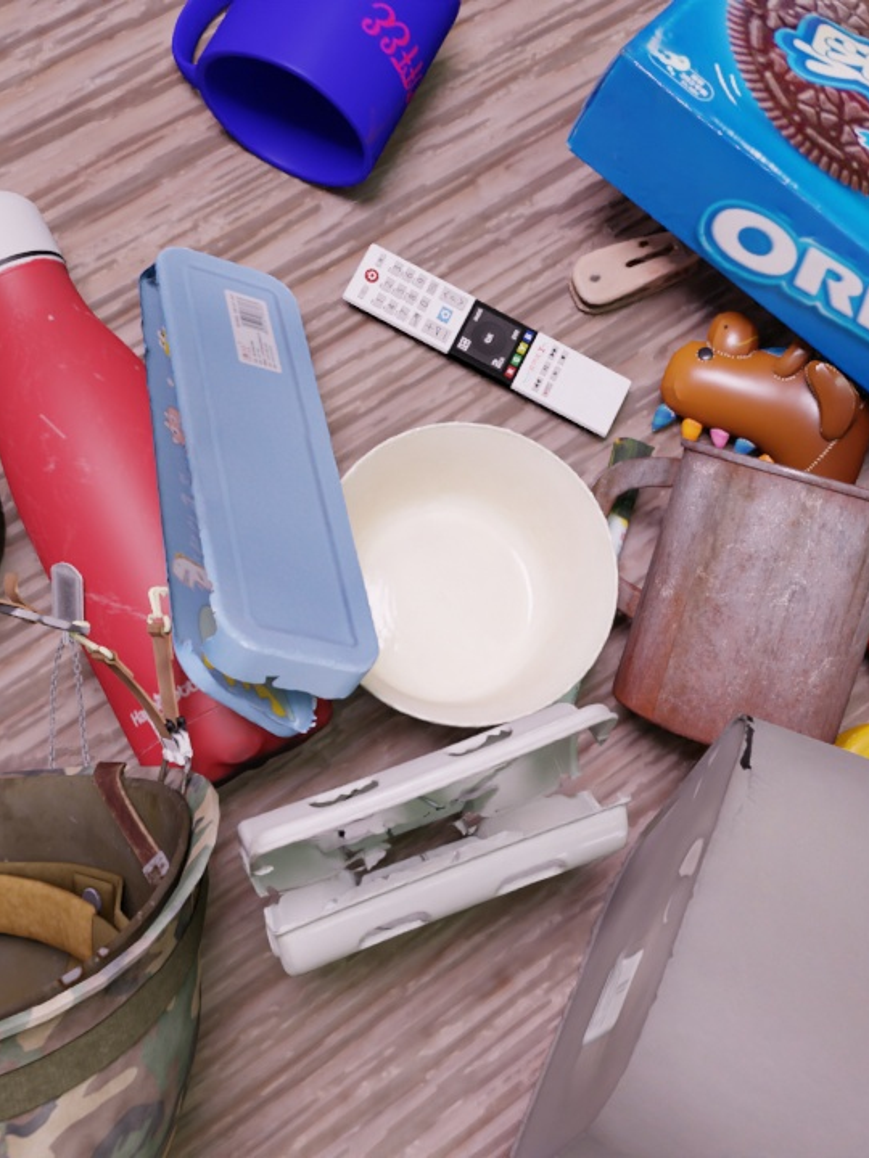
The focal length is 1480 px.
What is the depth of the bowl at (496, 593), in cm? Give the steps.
Opposite edges: (477, 422), (477, 728)
Physical span across the view ≈ 11.8 cm
Span in pixels = 728 - 422 = 306 px
Distance from the camera = focal length * physical span / span in pixels = 1480 * 11.8 / 306 = 57.1 cm
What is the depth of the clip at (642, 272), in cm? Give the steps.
Opposite edges: (574, 302), (693, 252)
Physical span across the view ≈ 5.5 cm
Span in pixels = sqrt((693 - 574)^2 + (302 - 252)^2) = 129 px
Distance from the camera = focal length * physical span / span in pixels = 1480 * 5.5 / 129 = 63.1 cm
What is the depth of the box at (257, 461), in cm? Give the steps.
Opposite edges: (183, 248), (297, 735)
Physical span across the view ≈ 17.9 cm
Span in pixels = sqrt((297 - 183)^2 + (735 - 248)^2) = 500 px
Distance from the camera = focal length * physical span / span in pixels = 1480 * 17.9 / 500 = 53.0 cm
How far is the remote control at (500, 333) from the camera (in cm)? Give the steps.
Opposite edges: (355, 270), (619, 412)
Physical span across the view ≈ 12.6 cm
Span in pixels = sqrt((619 - 355)^2 + (412 - 270)^2) = 300 px
Distance from the camera = focal length * physical span / span in pixels = 1480 * 12.6 / 300 = 62.2 cm
